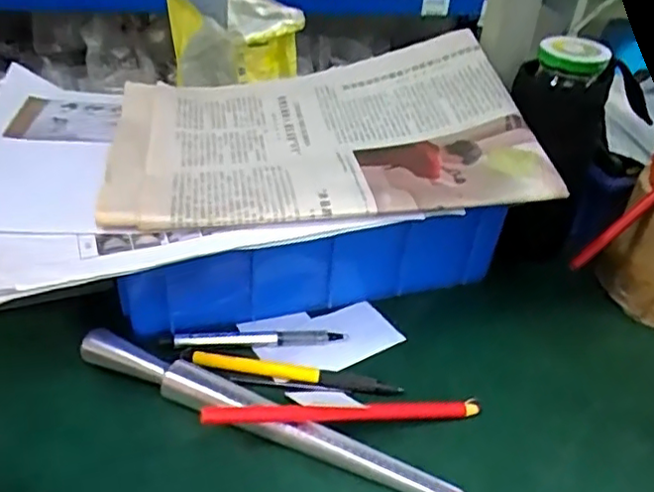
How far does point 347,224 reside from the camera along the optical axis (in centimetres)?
37.5

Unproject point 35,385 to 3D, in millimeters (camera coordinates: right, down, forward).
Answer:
(-179, 85, 388)

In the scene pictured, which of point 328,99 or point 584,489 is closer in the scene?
point 584,489

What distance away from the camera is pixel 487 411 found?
38.9cm

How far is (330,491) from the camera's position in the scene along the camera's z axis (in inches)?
13.33

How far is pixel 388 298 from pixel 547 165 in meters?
0.147

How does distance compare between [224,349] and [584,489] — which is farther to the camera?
[224,349]

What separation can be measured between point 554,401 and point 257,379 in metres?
0.187

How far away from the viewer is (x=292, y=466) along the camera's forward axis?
34.7 centimetres

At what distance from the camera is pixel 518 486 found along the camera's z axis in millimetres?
349

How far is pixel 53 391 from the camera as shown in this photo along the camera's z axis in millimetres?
386

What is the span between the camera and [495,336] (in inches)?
17.45

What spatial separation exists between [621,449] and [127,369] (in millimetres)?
303

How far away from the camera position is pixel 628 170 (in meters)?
0.489

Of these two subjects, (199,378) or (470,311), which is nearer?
(199,378)

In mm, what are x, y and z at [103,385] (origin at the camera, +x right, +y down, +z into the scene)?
(-139, 87, 395)

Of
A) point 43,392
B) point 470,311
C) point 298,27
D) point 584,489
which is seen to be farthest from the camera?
point 298,27

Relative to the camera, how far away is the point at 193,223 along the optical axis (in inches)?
14.15

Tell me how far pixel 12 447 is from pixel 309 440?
0.167 metres

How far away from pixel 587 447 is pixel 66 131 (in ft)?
1.354

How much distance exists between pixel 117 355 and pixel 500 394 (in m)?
0.243

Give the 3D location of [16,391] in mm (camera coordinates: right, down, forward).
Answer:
(-187, 88, 382)

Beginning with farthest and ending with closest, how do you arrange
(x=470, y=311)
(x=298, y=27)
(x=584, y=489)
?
(x=298, y=27)
(x=470, y=311)
(x=584, y=489)
